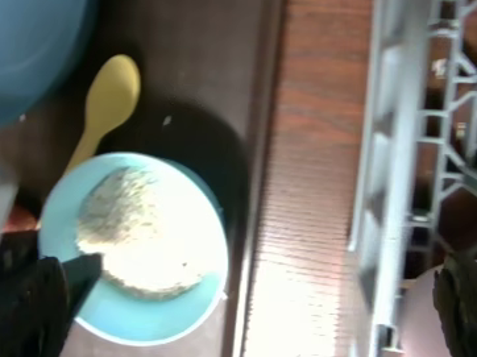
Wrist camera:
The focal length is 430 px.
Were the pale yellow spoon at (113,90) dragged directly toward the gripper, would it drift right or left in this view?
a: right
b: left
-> a
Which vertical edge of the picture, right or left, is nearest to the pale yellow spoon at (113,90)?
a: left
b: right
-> a
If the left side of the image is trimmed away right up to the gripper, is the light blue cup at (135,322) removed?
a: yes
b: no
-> a
